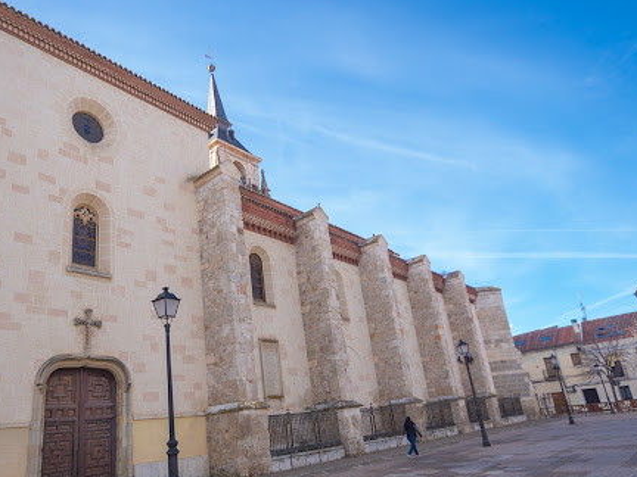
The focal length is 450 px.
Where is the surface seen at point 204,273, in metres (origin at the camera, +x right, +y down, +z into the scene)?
(-3.65, 1.12, 14.04)

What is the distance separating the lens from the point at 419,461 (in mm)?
12302

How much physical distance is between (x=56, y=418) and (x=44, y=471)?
1.09 metres

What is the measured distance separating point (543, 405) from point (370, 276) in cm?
2420

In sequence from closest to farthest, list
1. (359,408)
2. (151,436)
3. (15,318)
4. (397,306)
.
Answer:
1. (15,318)
2. (151,436)
3. (359,408)
4. (397,306)

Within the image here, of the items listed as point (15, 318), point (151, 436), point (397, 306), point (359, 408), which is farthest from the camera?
point (397, 306)

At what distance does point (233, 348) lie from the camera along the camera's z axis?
12.6m

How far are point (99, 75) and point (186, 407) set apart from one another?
1019cm

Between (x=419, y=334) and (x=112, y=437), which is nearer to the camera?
(x=112, y=437)

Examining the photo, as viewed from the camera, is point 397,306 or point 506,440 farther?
point 397,306

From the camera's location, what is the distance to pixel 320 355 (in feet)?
55.3

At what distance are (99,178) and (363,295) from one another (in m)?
13.6

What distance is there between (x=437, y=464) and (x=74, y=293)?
9.97m

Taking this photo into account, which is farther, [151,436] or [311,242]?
[311,242]

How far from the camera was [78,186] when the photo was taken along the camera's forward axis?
11636 millimetres

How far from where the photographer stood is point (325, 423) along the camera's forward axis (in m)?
15.2

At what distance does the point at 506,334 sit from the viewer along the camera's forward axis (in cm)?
3248

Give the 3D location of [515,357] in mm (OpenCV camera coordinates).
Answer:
(13239, 8133, 31698)

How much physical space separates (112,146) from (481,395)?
924 inches

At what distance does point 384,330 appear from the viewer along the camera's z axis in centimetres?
2083

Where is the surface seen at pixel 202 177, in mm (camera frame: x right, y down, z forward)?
(-3861, -2007, 14806)

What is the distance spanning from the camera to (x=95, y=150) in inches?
490

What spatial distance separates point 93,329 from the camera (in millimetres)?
10580
